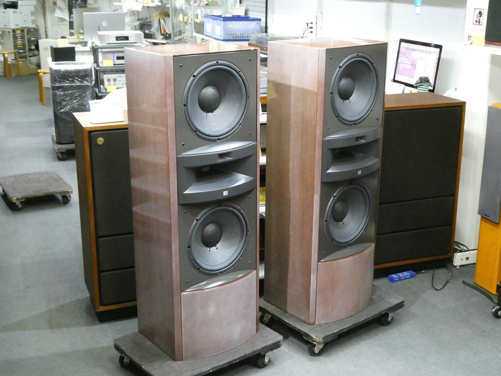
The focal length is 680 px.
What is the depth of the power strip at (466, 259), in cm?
407.7
